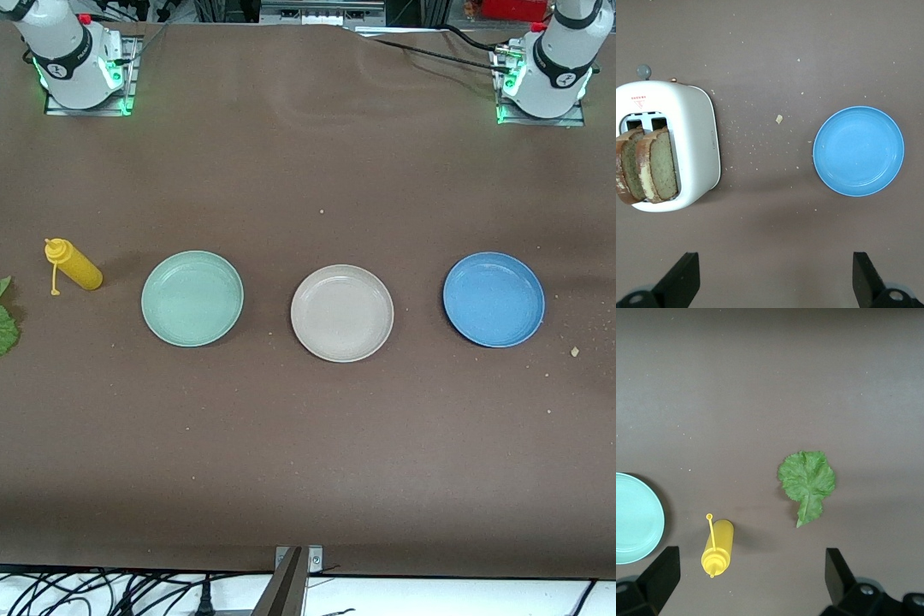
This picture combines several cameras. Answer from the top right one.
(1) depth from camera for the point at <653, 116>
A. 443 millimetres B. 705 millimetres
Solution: A
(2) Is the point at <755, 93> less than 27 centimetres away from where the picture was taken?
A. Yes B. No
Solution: B
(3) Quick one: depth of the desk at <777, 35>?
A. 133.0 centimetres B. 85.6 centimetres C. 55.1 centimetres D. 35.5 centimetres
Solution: C
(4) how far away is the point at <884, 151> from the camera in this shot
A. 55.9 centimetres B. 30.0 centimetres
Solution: A
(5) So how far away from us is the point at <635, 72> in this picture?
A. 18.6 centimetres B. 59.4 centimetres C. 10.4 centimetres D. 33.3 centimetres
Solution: B
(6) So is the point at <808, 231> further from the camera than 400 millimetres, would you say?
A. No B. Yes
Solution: B
